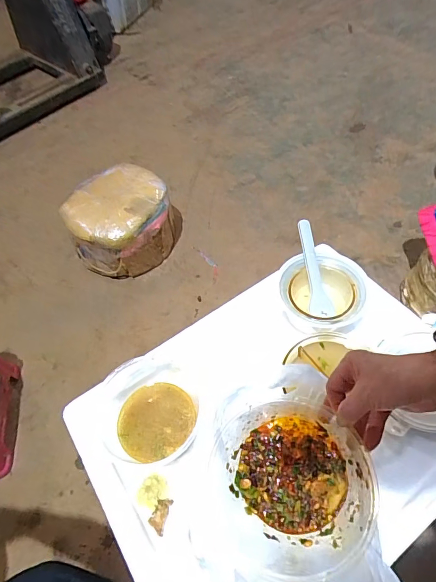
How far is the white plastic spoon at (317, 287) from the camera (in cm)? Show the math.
Edge pixels: (307, 219), (320, 317)
True size across the line of sight ≈ 18.6 cm
Apparent size = √((320 − 307)² + (317 − 219)²) = 99 px
Focal length ≈ 370 px
Depth = focal length × true size / apparent size = 370 × 18.6 / 99 = 69.5 cm
